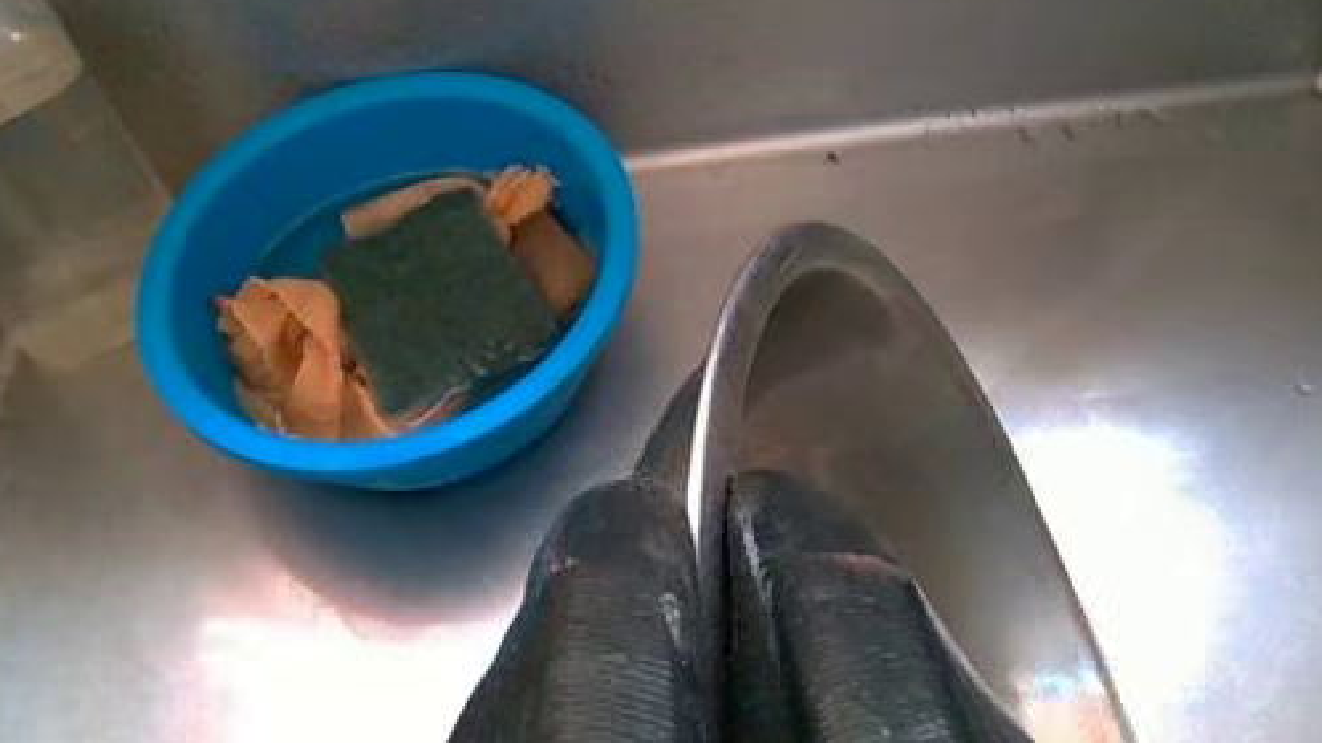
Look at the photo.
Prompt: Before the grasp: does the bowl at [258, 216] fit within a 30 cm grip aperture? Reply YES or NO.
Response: YES

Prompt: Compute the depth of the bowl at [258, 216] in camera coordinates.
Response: The depth is 38.0 cm.

